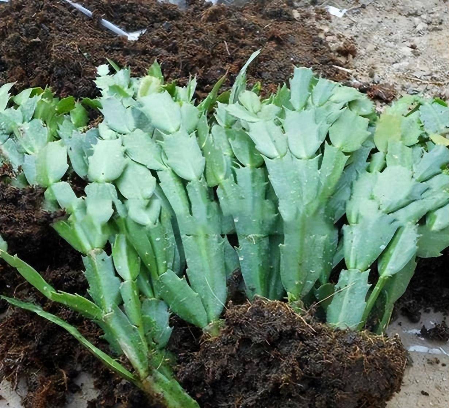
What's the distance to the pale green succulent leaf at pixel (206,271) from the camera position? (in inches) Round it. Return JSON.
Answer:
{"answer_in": 17}
